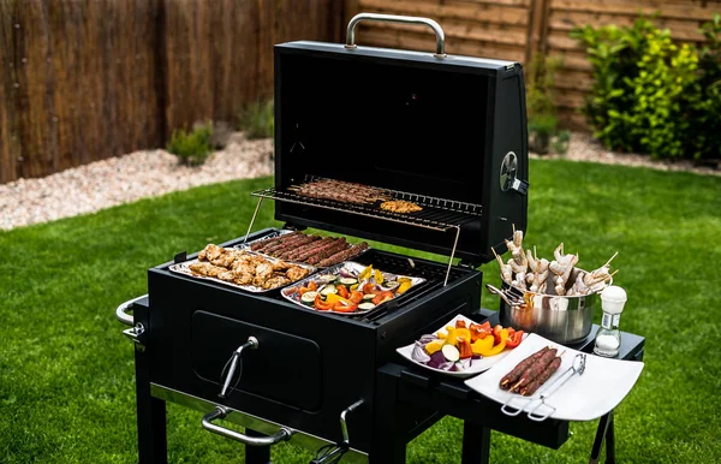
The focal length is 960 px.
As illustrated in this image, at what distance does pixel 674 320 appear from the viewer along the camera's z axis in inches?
213

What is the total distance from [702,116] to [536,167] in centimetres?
166

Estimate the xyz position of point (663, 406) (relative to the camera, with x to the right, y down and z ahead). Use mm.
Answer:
(1413, 814, 4477)

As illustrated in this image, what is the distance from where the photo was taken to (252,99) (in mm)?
9555

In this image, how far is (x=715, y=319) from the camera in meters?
5.44

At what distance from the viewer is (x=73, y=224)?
261 inches

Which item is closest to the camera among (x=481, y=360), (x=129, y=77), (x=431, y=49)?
(x=481, y=360)

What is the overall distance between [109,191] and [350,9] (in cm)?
420

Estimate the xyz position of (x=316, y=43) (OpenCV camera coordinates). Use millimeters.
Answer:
(-141, -605, 3094)

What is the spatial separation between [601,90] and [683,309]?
4.23 metres

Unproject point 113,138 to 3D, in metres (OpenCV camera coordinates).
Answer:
(-2.09, -0.79, 8.12)

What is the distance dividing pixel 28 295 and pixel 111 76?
3060mm

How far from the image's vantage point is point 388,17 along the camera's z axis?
2889mm

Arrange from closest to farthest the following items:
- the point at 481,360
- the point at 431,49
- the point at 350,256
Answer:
the point at 481,360, the point at 350,256, the point at 431,49

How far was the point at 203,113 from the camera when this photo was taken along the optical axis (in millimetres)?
8945

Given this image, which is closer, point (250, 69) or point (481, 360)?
point (481, 360)

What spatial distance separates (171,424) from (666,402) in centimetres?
230

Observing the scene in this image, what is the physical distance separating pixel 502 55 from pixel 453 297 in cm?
759

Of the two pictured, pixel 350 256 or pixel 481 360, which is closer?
pixel 481 360

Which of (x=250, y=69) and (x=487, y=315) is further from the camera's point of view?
(x=250, y=69)

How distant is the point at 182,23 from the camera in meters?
8.47

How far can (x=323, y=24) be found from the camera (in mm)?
10391

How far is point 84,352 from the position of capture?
4.76 meters
